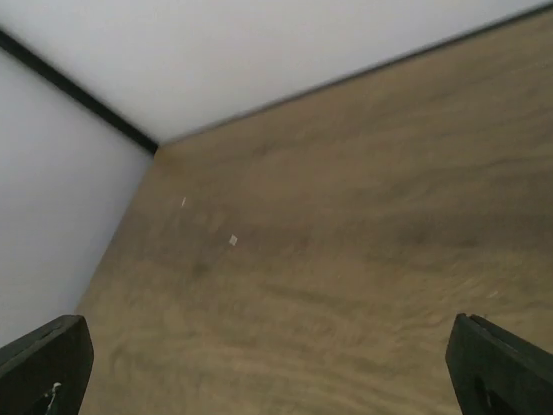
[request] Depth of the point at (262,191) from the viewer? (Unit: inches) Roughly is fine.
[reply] 21
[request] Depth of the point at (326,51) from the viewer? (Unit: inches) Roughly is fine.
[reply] 21
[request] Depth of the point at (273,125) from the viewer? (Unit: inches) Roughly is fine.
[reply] 24
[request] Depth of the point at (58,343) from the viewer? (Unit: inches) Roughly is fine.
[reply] 3
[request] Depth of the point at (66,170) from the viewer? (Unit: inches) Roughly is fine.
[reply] 31
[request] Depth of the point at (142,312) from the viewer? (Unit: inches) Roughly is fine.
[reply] 22
